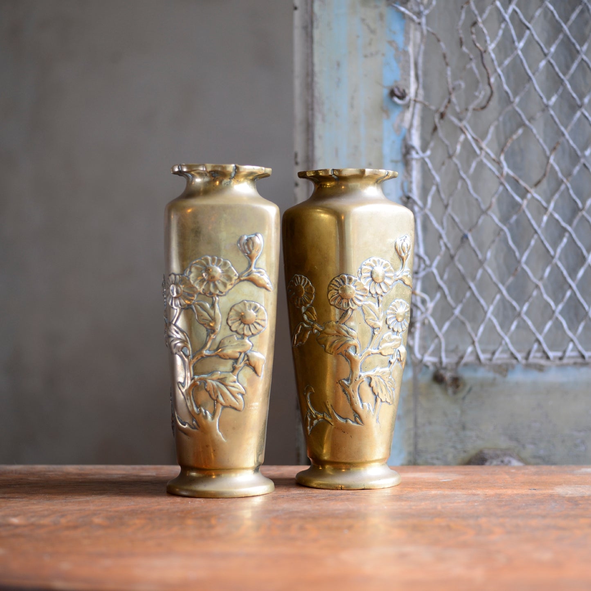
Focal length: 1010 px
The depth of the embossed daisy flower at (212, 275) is 72 centimeters.
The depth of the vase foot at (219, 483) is 73 centimeters.
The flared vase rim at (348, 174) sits 77 centimeters from the camera.
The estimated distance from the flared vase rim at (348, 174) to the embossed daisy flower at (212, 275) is 13 centimeters.
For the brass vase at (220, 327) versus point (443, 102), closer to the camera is the brass vase at (220, 327).
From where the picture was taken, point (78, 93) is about 102 centimeters away.
